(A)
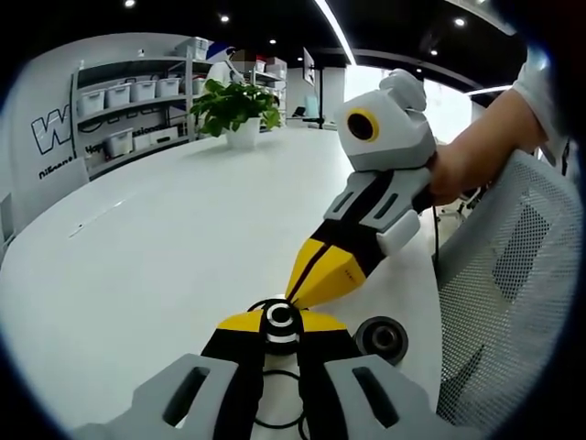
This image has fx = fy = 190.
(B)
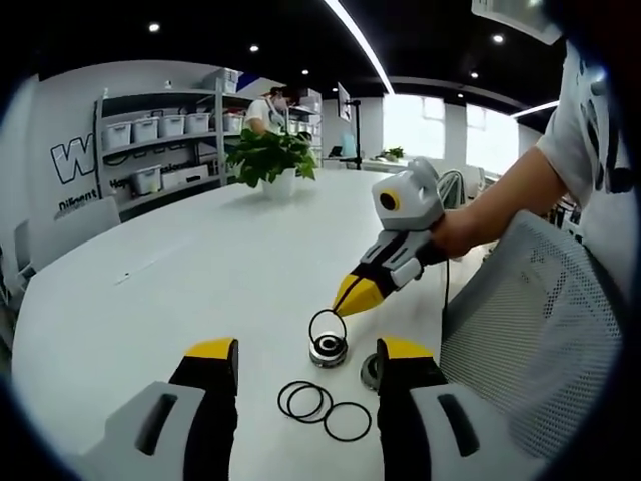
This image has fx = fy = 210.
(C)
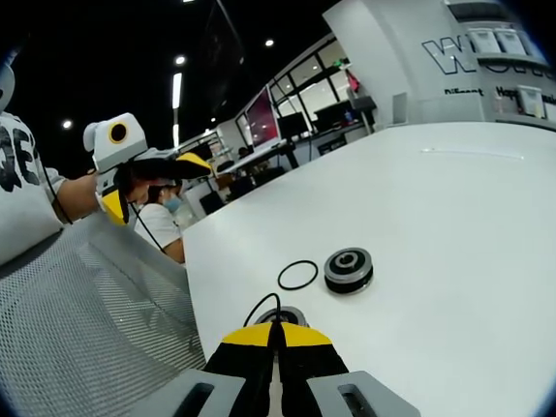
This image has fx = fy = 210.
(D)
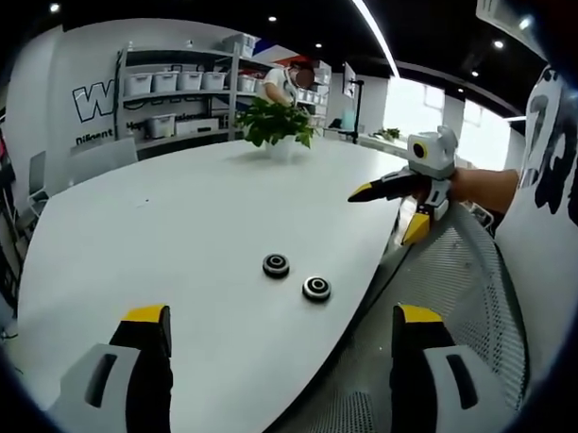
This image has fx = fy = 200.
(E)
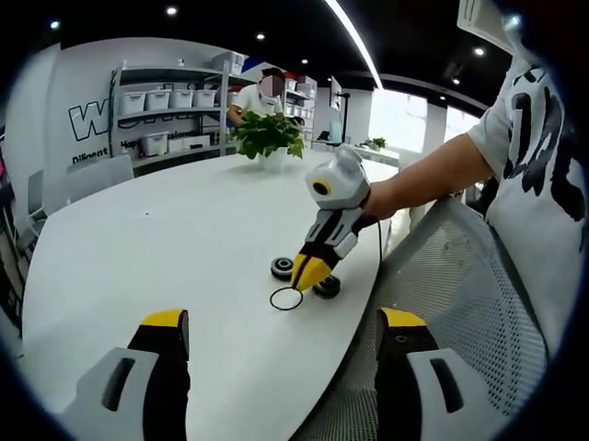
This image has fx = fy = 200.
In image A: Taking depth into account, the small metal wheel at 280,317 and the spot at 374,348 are three inches apart.
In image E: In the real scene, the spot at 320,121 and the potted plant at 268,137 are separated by two hundred four inches, point to point.
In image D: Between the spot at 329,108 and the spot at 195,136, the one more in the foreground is the spot at 195,136.
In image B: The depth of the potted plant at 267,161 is thirty inches.
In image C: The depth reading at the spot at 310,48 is one hundred ten inches.
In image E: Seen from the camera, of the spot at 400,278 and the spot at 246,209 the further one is the spot at 246,209.
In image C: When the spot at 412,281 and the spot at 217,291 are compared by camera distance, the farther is the spot at 217,291.
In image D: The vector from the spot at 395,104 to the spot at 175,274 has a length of two hundred twenty-nine inches.
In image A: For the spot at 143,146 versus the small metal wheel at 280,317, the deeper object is the spot at 143,146.
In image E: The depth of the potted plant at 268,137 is thirty-four inches.
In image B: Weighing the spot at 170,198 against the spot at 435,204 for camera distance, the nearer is the spot at 435,204.
